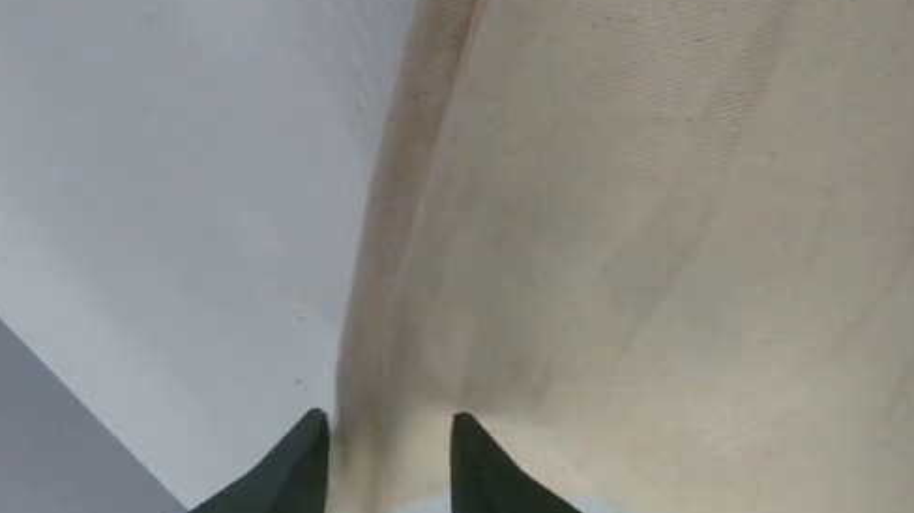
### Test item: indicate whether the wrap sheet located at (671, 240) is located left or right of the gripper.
right

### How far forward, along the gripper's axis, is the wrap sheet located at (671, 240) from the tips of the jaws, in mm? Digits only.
27

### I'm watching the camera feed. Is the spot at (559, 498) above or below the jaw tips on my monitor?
below

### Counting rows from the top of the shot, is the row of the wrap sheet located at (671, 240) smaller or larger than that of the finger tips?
smaller

